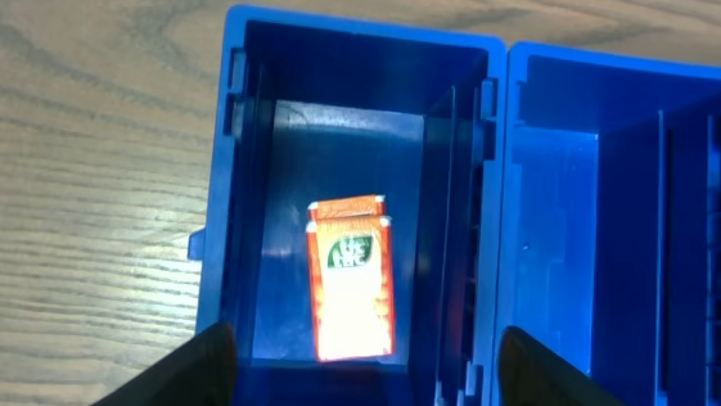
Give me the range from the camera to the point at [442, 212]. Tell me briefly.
Roughly 18.7 centimeters.

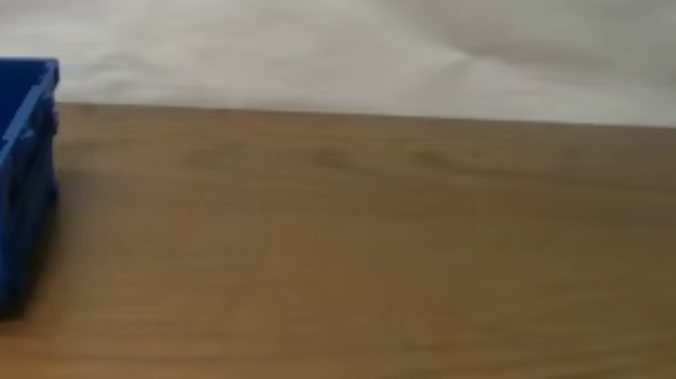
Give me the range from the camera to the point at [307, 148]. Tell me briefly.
Roughly 57.7 centimeters.

